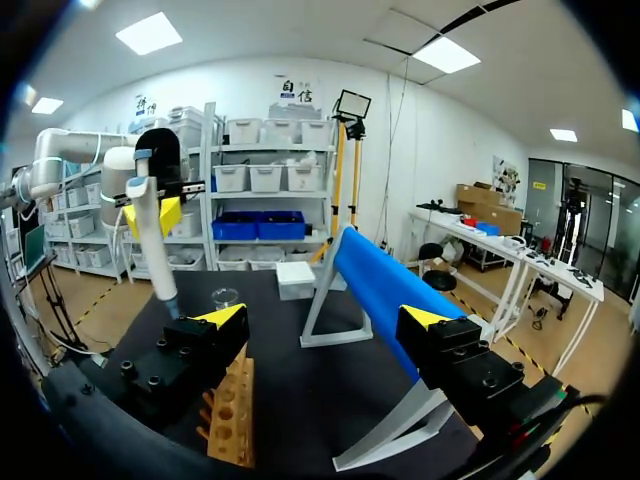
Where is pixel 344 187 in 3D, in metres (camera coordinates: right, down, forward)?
(0.232, -0.528, 2.379)

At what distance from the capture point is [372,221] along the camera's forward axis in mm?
2625

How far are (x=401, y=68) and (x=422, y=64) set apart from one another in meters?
0.30

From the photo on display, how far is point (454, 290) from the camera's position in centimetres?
202.2

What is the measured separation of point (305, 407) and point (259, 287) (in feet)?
1.43

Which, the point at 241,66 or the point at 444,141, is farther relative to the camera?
the point at 444,141

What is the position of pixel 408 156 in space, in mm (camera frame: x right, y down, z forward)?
(1119, -1023, 2517)

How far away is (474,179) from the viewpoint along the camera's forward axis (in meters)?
2.88

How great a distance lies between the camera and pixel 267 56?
179.6cm

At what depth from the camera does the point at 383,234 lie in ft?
8.89

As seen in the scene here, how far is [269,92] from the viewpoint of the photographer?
1.95 metres

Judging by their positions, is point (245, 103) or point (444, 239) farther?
point (444, 239)

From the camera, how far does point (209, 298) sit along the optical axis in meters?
0.55

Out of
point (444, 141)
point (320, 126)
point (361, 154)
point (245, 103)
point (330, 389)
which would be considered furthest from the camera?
point (444, 141)

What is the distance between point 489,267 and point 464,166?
1667 mm

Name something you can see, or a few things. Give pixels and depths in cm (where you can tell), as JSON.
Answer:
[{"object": "beaker", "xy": [227, 296]}, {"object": "white box", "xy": [297, 279], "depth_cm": 58.7}, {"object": "rack", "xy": [231, 410]}]

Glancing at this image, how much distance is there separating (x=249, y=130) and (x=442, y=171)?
2.65m

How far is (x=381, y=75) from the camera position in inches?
84.13
